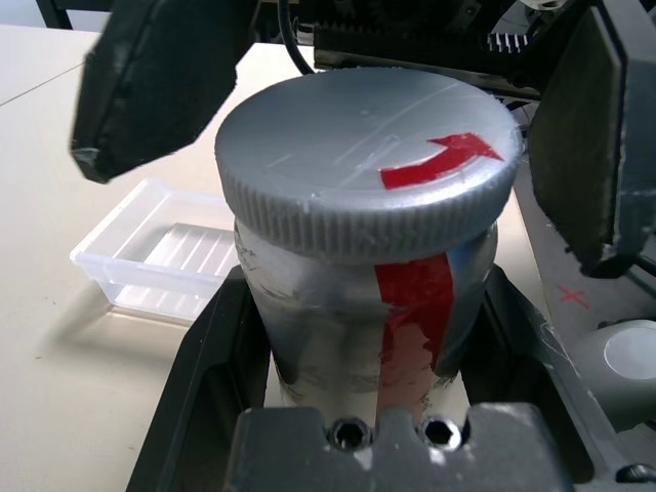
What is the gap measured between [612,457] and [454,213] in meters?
0.047

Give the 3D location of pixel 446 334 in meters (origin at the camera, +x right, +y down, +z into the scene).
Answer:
(0.024, 0.018, 0.083)

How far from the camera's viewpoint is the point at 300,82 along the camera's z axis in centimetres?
9.3

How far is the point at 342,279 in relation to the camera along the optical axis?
0.069 metres

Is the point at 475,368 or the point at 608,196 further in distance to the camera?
the point at 475,368

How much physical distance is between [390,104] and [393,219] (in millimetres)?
33

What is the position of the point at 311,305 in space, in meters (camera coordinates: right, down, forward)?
(-0.003, 0.011, 0.074)

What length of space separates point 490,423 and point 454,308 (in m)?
0.022

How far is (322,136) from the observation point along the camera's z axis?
0.074 m

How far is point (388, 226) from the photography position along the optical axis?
61 mm

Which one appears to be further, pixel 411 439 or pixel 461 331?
pixel 461 331

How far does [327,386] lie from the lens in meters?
0.093

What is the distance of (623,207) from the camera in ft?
0.202

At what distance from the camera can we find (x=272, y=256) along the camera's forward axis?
0.074m

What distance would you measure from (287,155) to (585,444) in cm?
7.0

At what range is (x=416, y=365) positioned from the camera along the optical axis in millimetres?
86

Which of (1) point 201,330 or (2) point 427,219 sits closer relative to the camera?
(2) point 427,219

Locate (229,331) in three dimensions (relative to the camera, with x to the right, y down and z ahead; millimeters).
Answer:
(-23, 19, 92)

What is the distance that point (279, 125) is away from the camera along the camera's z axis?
0.256 feet

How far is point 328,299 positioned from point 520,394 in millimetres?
48
